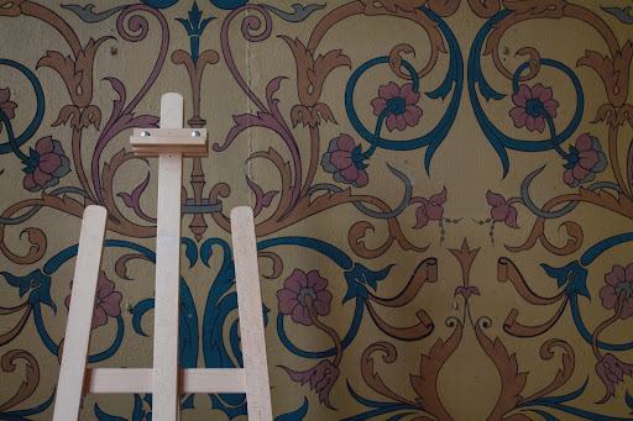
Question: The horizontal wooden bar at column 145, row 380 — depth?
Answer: 1.8 meters

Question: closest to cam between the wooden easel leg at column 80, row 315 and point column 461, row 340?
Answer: the wooden easel leg at column 80, row 315

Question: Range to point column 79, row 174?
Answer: 2.2 meters

